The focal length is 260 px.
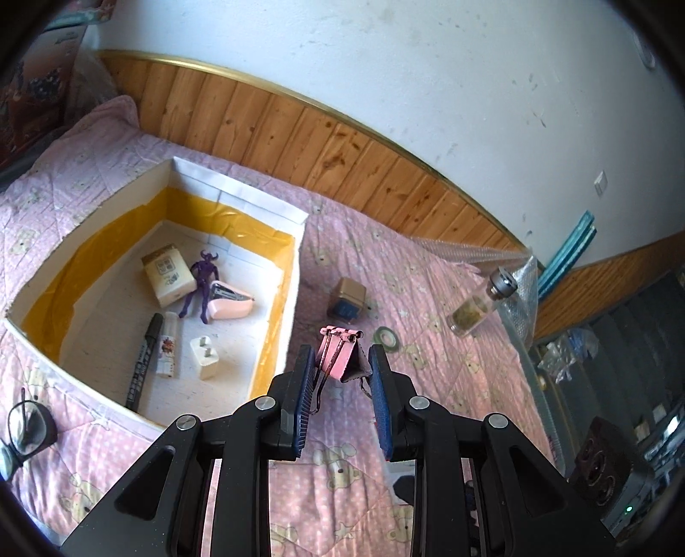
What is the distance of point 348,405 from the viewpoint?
319 mm

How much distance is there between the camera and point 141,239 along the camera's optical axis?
11.63 inches

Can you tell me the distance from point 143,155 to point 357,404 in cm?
67.0

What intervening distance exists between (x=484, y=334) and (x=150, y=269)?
0.767 m

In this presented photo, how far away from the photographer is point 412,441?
0.219ft

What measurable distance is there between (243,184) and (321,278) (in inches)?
8.48

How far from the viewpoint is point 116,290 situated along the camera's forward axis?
24.4cm

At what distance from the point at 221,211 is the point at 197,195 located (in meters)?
0.045

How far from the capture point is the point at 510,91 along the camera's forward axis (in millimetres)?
470

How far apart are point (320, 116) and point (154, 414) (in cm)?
65.6

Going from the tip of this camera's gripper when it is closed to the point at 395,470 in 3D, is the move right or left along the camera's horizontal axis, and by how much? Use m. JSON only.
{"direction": "right", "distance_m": 0.074}

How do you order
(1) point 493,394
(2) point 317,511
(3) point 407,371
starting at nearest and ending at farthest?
(2) point 317,511 < (3) point 407,371 < (1) point 493,394

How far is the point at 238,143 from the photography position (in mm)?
572

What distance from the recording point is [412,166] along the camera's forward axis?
2.126 feet

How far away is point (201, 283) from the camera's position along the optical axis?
1.032 ft

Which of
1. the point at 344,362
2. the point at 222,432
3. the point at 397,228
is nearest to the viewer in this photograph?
the point at 222,432

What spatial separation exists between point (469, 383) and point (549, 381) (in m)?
1.337

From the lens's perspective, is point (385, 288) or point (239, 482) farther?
point (385, 288)

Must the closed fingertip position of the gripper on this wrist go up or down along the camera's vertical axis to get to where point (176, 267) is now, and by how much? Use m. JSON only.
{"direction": "up", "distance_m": 0.056}

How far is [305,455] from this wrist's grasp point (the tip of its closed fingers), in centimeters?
19.5

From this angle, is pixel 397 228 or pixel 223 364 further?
pixel 397 228

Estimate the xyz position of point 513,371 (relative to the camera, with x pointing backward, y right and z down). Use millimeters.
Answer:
(-605, 497, 249)

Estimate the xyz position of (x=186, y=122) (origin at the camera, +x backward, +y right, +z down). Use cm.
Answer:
(-50.5, -39.6, -41.7)

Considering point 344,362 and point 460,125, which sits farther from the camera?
point 460,125

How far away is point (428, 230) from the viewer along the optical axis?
31.33 inches

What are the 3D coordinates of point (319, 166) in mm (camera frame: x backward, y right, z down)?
(-641, -52, -305)

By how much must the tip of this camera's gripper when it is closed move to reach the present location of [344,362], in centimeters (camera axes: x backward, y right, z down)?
(2.3, 0.3, -0.2)
